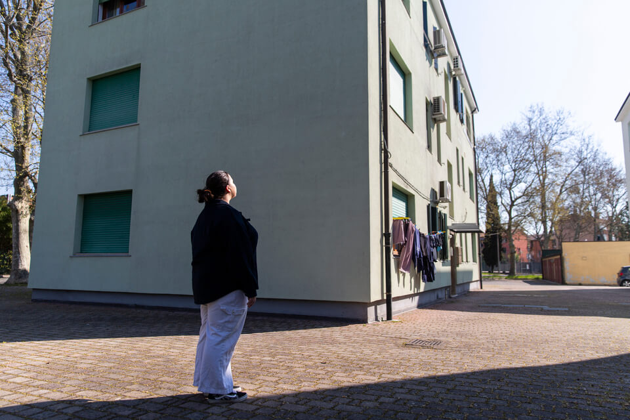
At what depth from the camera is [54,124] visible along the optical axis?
1270 cm

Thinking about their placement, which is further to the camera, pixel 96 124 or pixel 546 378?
pixel 96 124

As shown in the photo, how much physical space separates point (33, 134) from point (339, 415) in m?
21.2

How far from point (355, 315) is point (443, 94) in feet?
40.2

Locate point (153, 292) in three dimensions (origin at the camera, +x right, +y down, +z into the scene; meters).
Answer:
(-3.82, 1.94, 10.41)

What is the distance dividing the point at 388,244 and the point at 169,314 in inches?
194

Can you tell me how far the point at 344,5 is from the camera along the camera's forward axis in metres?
9.30

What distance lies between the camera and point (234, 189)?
397 cm

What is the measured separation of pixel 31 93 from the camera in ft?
62.7

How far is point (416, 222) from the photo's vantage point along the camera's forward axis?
12.1 meters

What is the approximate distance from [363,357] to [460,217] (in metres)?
17.0

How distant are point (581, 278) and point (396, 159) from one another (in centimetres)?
3188

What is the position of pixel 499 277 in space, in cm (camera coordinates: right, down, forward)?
(1994, 733, 4756)

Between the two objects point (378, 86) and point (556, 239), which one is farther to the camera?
point (556, 239)

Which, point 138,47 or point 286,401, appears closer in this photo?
point 286,401

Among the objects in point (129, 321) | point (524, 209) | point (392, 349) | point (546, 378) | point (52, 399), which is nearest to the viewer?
point (52, 399)

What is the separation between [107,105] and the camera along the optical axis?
12.2 metres

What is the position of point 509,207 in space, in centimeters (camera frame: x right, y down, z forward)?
(1954, -23, 4425)

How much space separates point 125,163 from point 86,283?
3254 millimetres

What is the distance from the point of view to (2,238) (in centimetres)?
3219

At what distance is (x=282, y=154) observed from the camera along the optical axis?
30.9 feet

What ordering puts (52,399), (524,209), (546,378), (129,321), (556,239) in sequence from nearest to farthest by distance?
(52,399)
(546,378)
(129,321)
(524,209)
(556,239)

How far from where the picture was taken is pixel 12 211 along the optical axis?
19.6 meters
